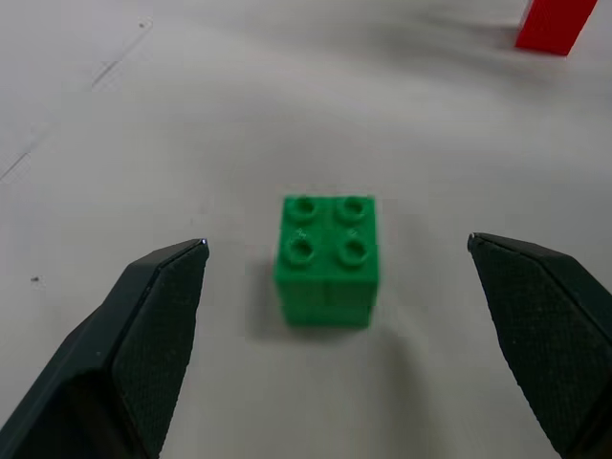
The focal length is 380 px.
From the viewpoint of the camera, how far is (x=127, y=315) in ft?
0.204

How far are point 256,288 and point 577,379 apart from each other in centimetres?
10.6

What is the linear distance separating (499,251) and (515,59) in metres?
0.203

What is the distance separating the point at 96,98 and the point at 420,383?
0.250m

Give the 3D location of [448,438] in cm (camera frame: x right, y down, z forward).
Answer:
(4.2, 6.2, 11.1)

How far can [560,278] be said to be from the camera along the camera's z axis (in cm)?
6.9

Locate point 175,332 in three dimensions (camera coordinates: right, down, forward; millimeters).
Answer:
(-27, 21, 76)

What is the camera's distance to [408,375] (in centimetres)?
12.7

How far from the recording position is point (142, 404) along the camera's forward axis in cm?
6.1

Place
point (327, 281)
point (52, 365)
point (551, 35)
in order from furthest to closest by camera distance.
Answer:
point (551, 35) → point (327, 281) → point (52, 365)

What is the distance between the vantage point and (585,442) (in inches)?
2.44

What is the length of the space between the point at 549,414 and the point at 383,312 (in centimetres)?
7.4

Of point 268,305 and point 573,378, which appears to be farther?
point 268,305

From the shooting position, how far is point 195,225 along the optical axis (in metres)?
0.170

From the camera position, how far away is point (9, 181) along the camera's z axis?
0.204 m

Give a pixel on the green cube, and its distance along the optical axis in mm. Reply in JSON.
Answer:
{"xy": [325, 259], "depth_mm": 118}

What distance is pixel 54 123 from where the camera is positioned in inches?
9.07

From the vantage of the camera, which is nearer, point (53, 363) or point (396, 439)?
point (53, 363)
